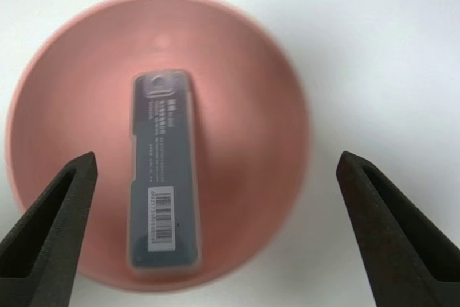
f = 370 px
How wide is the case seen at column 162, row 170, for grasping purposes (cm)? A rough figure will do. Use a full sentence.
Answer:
The case seen at column 162, row 170 measures 3 cm across.
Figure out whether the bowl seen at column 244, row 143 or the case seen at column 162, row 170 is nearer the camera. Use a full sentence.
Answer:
Depth-wise, of the case seen at column 162, row 170 and the bowl seen at column 244, row 143, the nearer is the case.
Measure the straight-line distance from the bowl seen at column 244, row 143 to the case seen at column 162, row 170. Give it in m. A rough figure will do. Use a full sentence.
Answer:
Measured point to point, the bowl seen at column 244, row 143 and the case seen at column 162, row 170 are 0.07 m apart.
